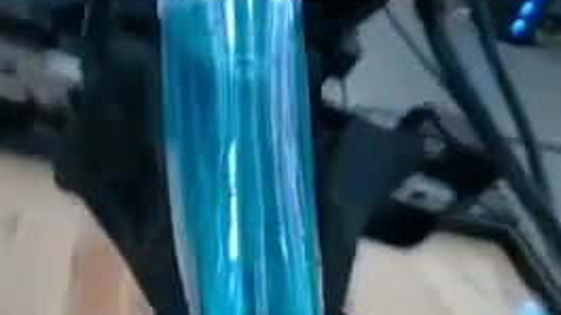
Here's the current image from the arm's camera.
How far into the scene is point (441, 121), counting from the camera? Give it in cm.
22.8 cm
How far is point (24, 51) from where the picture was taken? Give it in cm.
17.9 cm
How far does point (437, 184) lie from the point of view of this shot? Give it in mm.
242 mm
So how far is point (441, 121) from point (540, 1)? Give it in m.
5.010 m
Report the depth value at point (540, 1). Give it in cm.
485.8 cm
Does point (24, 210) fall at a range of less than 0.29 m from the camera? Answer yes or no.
no
